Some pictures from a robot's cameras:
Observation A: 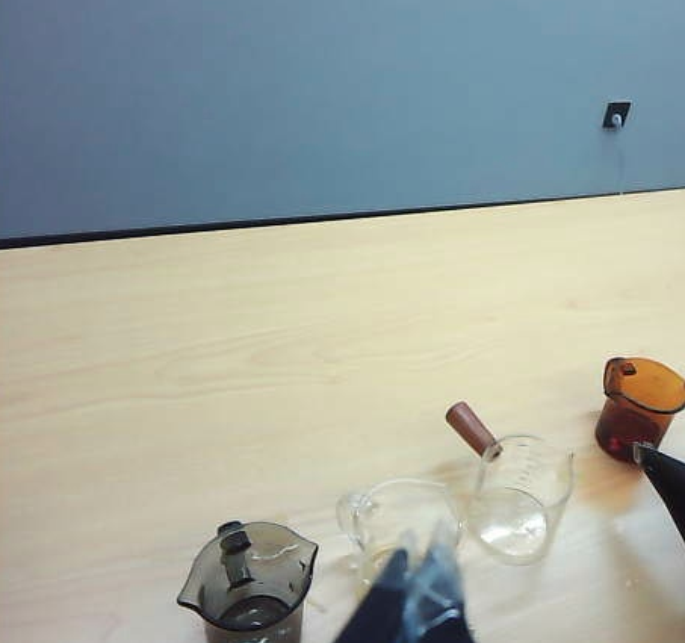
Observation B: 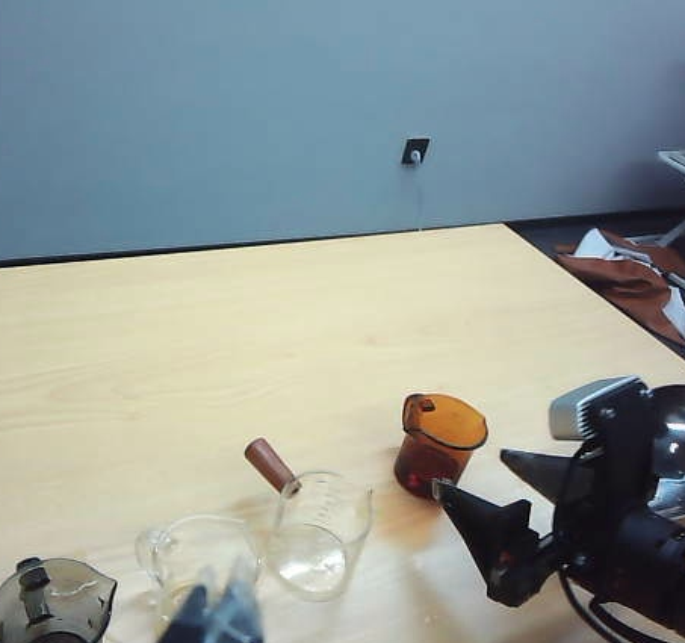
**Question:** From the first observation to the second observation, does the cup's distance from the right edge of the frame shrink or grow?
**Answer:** Grow

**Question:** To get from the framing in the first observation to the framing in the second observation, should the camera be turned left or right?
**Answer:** Right

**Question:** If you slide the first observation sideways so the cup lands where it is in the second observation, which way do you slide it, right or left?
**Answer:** Left

